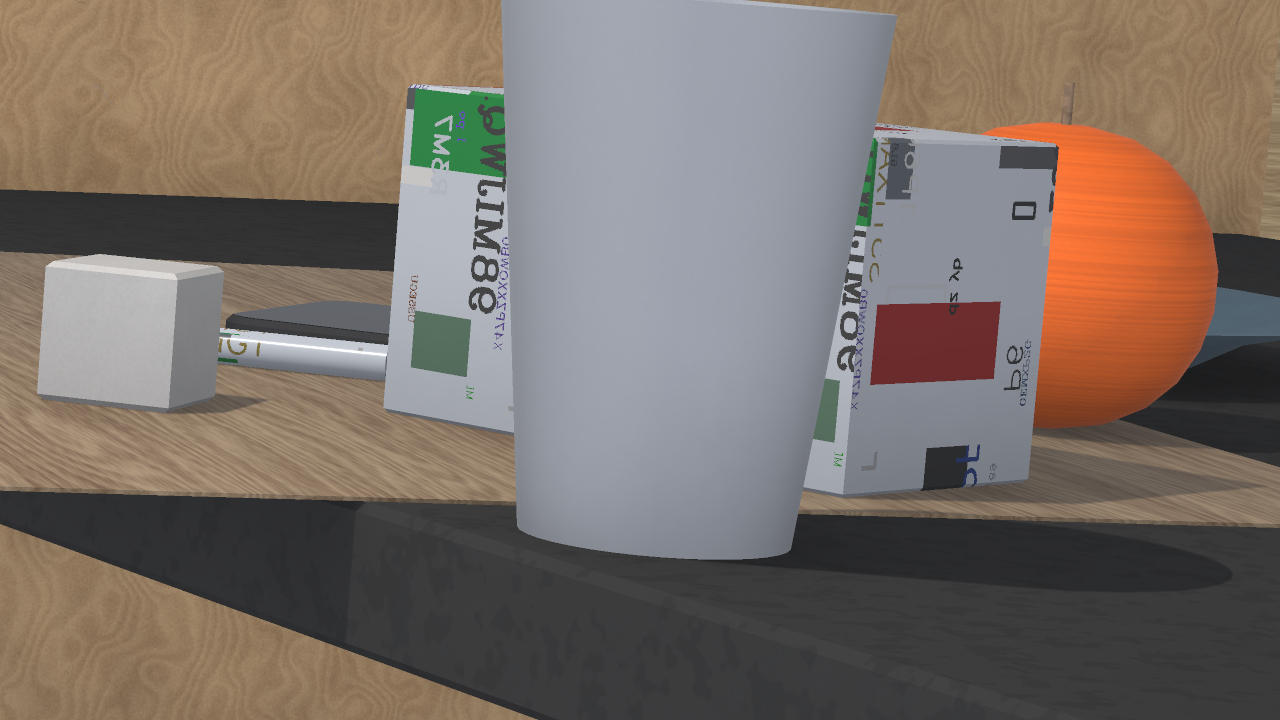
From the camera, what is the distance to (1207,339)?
1.085 meters

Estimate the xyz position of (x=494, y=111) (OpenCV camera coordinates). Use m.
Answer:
(-0.032, -0.054, 0.880)

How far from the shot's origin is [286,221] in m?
1.454

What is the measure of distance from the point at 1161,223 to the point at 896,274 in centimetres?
14.5

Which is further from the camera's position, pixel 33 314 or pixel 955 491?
pixel 33 314

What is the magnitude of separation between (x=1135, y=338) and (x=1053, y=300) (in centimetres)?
2.3

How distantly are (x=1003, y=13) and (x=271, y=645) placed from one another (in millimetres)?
435

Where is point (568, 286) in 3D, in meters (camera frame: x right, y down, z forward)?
(-0.013, -0.013, 0.725)

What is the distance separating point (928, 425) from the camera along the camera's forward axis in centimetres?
84.2

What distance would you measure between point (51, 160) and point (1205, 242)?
0.647m

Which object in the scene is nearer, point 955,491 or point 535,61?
point 535,61

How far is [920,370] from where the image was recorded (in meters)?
0.837

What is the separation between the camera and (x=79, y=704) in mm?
1542

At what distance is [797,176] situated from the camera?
0.720 meters

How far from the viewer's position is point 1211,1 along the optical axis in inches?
72.04

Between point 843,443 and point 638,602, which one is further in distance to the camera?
point 843,443

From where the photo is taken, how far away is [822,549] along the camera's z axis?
75.4 cm

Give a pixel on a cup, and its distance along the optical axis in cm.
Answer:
(678, 260), 71.7 cm
